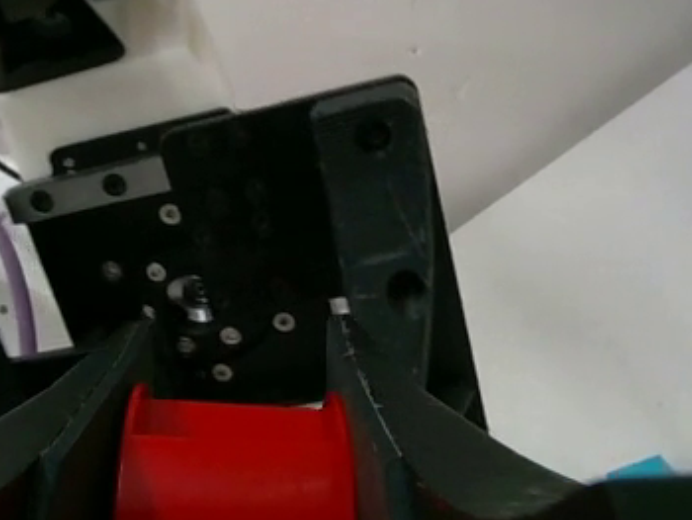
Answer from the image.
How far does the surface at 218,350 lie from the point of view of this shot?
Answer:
about 0.204m
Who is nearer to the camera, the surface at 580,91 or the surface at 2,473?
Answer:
the surface at 2,473
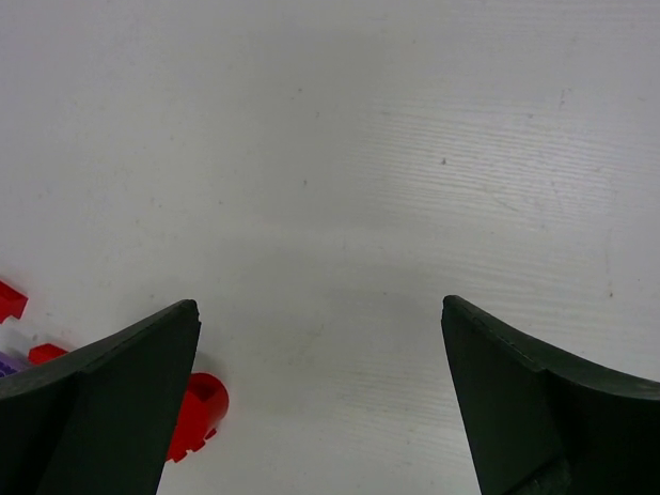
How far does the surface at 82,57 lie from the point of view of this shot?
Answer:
about 0.300m
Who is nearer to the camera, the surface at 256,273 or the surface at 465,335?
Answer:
the surface at 465,335
